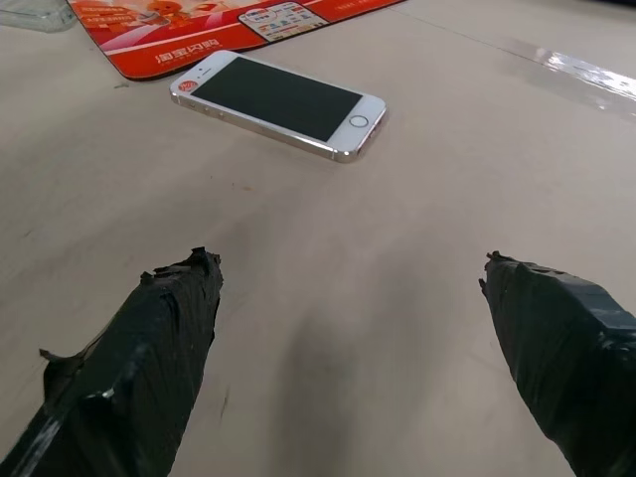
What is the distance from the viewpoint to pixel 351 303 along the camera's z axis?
0.153 m

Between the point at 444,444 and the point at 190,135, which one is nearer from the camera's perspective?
the point at 444,444

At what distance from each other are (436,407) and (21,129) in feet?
0.808

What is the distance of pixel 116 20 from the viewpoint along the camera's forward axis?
290 mm

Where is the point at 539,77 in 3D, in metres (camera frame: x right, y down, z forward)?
(0.153, -0.109, 0.265)

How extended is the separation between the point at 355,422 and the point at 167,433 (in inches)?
2.94

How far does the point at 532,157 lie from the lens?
212 millimetres

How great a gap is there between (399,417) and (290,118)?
16.0cm

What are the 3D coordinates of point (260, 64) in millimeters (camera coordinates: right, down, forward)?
(-34, -111, 249)

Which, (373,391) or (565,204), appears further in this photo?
(565,204)

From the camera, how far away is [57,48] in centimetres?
27.1

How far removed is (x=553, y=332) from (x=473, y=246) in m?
0.103

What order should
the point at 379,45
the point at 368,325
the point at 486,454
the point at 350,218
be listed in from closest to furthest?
the point at 486,454 → the point at 368,325 → the point at 350,218 → the point at 379,45

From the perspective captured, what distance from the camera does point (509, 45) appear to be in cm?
29.3

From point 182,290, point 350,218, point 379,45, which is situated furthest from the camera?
point 379,45

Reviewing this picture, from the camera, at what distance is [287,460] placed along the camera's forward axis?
0.386 ft

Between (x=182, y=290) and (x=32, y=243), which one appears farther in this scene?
(x=32, y=243)

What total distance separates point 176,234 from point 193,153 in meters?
0.055

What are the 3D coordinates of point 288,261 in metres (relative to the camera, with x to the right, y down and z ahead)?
(-0.010, 0.010, 0.164)

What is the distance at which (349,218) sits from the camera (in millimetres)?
180

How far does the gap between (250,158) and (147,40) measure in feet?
0.480

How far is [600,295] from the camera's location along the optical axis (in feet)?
0.230

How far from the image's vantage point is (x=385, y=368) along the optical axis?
13.7 cm
